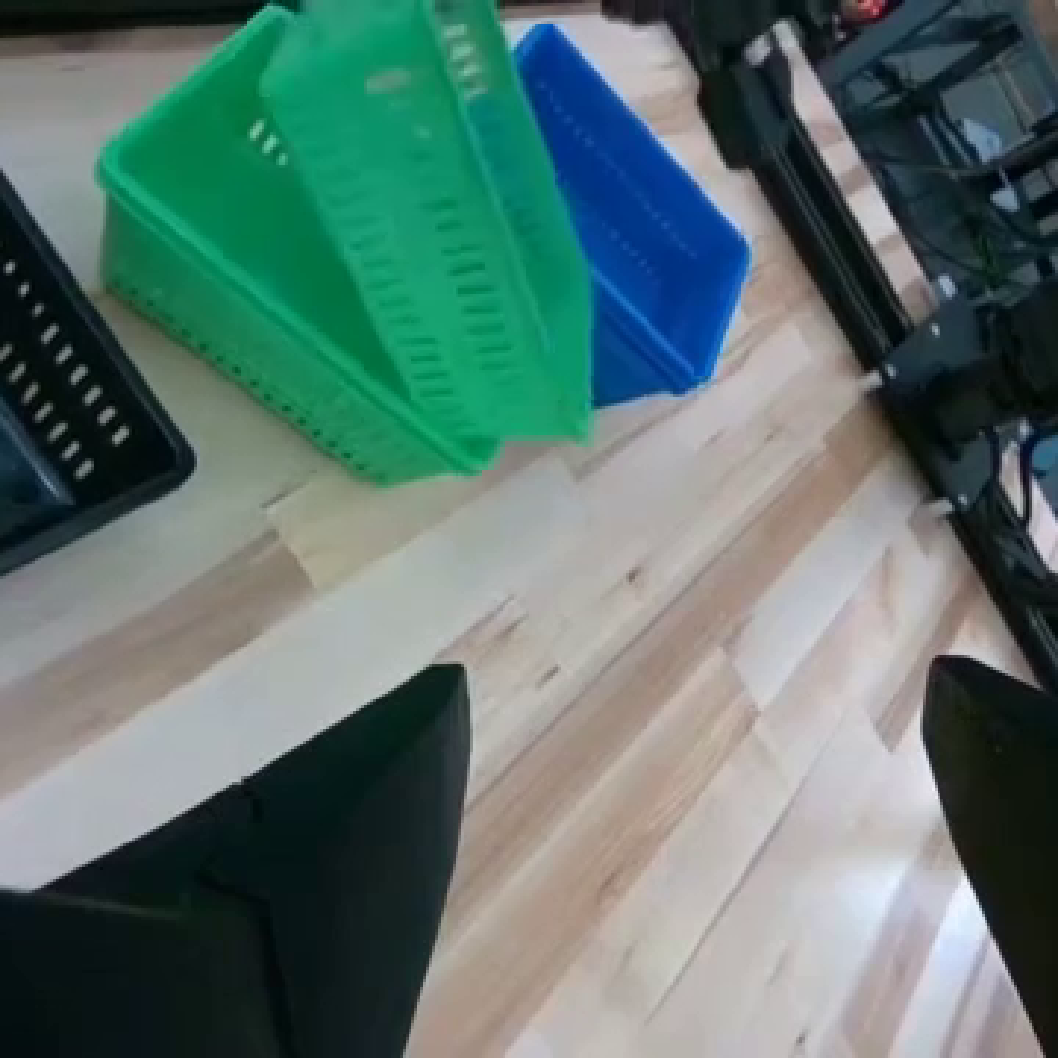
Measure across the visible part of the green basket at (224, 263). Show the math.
True size ≈ 14.1 cm
Opposite edges: (171, 91), (356, 472)
Size in the image = √((356 − 171)² + (472 − 91)²) = 424 px
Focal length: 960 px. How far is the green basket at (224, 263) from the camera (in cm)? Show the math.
Distance = focal length × true size ÷ size in the image = 960 × 14.1 ÷ 424 = 31.9 cm
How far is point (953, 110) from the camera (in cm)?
294.6
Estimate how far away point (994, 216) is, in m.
2.530
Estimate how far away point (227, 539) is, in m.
0.334
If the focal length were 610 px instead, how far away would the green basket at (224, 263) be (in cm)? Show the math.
Distance = focal length × true size ÷ size in the image = 610 × 14.1 ÷ 424 = 20.3 cm
